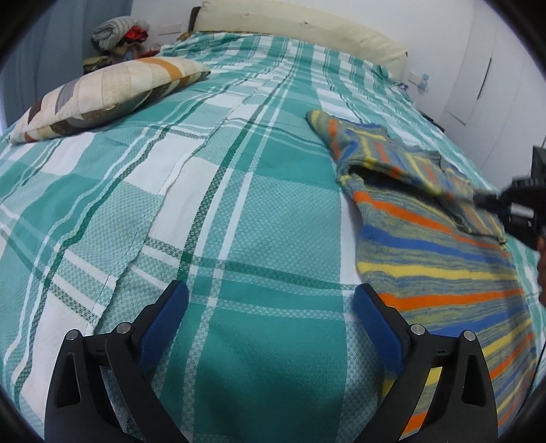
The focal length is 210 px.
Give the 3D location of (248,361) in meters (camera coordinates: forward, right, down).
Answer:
(0.076, -0.009, 0.058)

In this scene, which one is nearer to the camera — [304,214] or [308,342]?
[308,342]

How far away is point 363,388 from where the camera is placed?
0.238 ft

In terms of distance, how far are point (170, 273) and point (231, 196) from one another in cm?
6.7

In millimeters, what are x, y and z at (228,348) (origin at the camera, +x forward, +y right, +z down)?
(78, -18, 52)

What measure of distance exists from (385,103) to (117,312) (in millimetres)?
1124

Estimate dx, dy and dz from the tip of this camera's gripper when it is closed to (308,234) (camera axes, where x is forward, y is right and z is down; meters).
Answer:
(0.002, 0.024, -0.029)

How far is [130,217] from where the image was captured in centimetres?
10.9

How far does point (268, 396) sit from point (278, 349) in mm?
23

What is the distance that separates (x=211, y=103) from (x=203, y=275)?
249 millimetres

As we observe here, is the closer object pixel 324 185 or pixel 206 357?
pixel 206 357

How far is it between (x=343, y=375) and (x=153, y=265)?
109mm

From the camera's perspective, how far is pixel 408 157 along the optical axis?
10.58 inches

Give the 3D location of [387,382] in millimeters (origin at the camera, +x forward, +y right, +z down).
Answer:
(75, 62, 84)

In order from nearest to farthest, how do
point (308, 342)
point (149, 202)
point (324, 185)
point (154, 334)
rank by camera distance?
point (154, 334), point (308, 342), point (149, 202), point (324, 185)

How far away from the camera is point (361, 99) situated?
62.9 cm

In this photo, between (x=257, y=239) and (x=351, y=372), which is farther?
(x=257, y=239)

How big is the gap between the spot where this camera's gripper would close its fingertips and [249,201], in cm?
5.4

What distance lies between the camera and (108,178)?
0.421 feet

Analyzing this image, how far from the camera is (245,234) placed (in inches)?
4.77

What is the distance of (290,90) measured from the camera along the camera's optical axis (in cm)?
40.4

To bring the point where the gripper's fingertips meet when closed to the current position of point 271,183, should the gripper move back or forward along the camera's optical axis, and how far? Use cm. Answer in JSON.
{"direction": "forward", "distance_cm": 2.7}

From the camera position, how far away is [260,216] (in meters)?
0.133

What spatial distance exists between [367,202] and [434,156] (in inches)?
12.93

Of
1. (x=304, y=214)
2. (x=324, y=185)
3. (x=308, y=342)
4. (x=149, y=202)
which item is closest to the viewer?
(x=308, y=342)

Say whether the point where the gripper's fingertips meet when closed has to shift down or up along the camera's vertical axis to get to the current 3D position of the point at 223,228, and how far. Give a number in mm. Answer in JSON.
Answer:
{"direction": "up", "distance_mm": 33}

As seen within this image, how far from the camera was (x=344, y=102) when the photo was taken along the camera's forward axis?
1.511 feet
